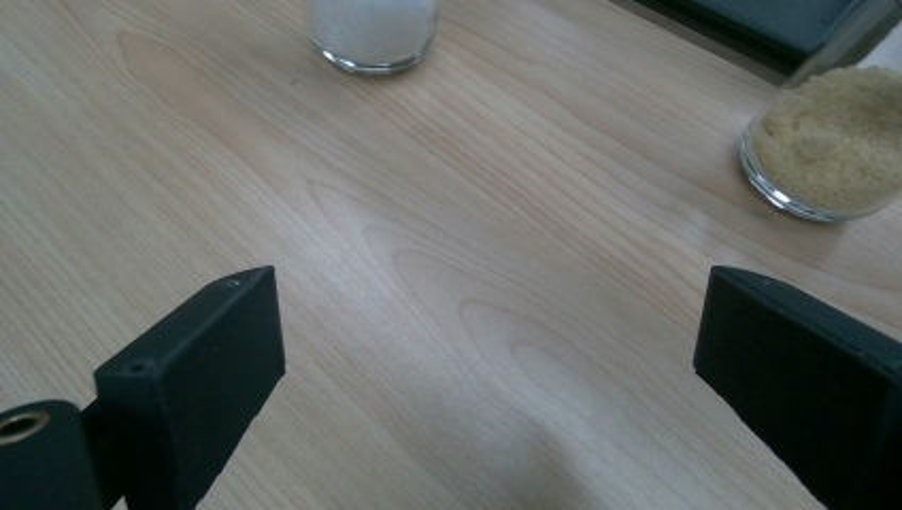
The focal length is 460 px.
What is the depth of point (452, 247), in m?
0.168
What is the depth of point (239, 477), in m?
0.122
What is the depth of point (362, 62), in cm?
20.2
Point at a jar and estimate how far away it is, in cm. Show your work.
Pixel: (371, 35)
Opposite edges: (311, 37), (432, 37)
Span in pixels = 432 - 311 = 121 px
Actual span ≈ 5.3 cm
Distance from the camera = focal length × actual span / span in pixels = 460 × 5.3 / 121 = 20.1 cm
